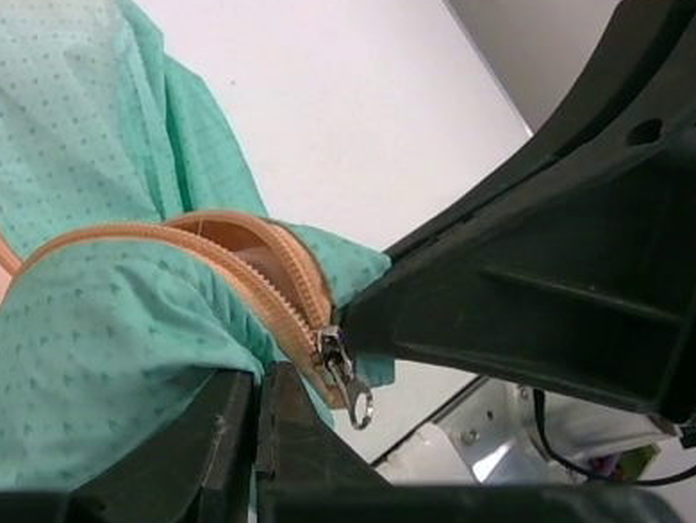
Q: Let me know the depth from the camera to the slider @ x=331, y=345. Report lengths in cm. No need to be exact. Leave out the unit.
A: 16
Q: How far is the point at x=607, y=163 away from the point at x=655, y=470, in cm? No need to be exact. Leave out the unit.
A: 46
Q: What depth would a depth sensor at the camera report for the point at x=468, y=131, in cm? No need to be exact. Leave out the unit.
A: 62
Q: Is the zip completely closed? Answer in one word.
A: No
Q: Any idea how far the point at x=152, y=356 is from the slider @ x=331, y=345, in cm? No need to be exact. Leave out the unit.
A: 4
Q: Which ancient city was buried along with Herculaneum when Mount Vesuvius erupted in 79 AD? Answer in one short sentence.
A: Pompeii was buried along with Herculaneum.
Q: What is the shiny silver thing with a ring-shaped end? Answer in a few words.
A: A zipper pull
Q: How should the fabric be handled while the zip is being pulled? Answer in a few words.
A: Hold it taut and steady
